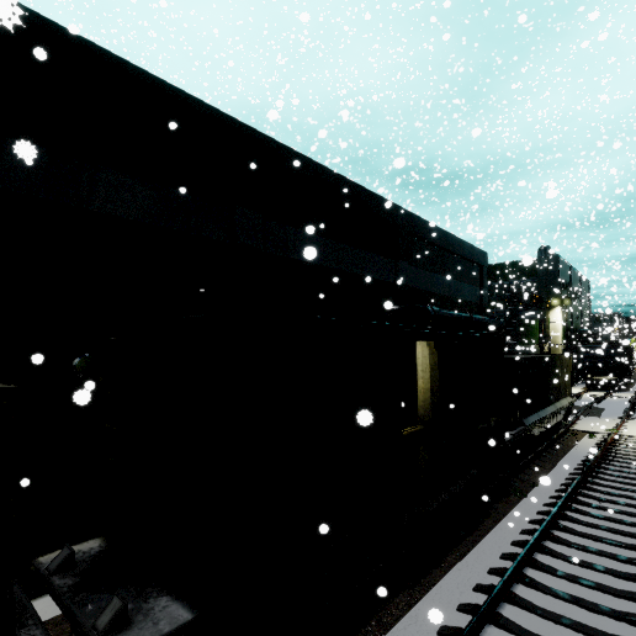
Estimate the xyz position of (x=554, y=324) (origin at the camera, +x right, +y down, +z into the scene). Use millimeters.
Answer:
(26241, 778, 44792)

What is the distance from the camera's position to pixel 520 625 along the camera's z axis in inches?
239

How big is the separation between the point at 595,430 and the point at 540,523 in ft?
49.3

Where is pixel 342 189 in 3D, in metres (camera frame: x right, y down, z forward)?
(0.88, -4.75, 14.93)

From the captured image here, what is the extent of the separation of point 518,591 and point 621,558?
9.39 ft

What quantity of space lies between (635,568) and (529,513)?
2.91 m

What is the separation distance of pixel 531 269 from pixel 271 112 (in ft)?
161

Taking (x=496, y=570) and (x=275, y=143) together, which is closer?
(x=496, y=570)

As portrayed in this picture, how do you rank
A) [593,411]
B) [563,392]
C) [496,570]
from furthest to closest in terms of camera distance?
1. [593,411]
2. [563,392]
3. [496,570]

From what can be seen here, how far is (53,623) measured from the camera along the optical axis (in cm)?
617

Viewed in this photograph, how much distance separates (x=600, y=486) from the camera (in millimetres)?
12754

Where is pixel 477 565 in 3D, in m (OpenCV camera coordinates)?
(3.35, 5.18, 8.10)

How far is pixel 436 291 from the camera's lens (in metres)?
21.4

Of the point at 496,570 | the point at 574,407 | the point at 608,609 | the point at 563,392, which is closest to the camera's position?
the point at 608,609

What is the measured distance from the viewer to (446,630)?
233 inches

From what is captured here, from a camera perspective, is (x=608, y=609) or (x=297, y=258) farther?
(x=297, y=258)

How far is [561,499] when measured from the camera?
1080 cm

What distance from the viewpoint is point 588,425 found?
22.9m

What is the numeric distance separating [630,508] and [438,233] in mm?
14327

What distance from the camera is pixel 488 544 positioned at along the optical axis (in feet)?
29.6

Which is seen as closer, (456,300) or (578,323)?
(456,300)

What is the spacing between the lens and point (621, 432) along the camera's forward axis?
20995 millimetres

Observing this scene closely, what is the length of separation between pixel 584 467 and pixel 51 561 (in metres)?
15.8
